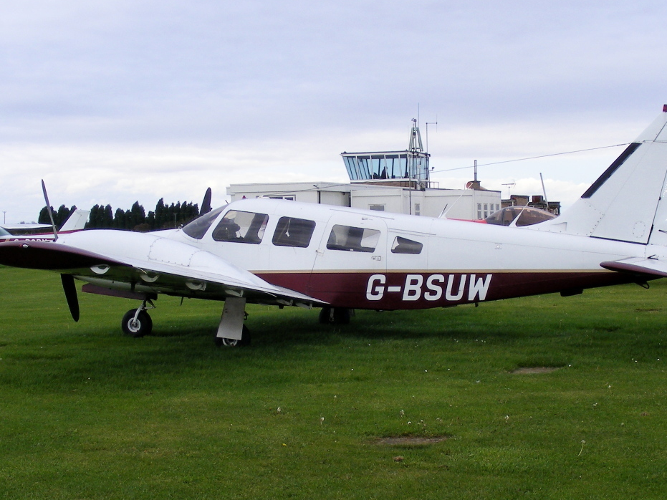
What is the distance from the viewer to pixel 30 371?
10.1 meters

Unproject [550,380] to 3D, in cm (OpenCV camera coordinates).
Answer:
(281, 168, 920)

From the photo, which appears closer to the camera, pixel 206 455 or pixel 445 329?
pixel 206 455

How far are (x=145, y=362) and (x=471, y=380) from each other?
4.87 m

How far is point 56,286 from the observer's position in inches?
1037

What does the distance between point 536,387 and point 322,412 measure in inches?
111

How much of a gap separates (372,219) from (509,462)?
6638 millimetres

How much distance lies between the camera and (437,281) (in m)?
11.9

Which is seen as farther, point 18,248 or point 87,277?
point 87,277

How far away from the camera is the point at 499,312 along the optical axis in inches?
616

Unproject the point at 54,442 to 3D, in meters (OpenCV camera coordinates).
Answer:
(-2.68, 1.85, 6.94)

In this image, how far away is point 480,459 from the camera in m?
6.17

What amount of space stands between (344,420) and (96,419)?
2.69 m

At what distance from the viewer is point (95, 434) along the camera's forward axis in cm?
722

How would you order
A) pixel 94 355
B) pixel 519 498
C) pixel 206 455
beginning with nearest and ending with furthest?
pixel 519 498 → pixel 206 455 → pixel 94 355

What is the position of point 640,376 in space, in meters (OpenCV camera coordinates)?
(4.02, 1.65, 9.29)

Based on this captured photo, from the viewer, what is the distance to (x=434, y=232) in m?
12.0

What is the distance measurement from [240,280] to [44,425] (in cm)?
446

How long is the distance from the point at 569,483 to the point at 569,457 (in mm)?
617

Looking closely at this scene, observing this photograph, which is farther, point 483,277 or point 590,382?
point 483,277

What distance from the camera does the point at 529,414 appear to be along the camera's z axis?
7.61m

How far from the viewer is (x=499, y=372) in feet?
32.1

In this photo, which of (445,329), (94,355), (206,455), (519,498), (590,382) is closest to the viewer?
(519,498)
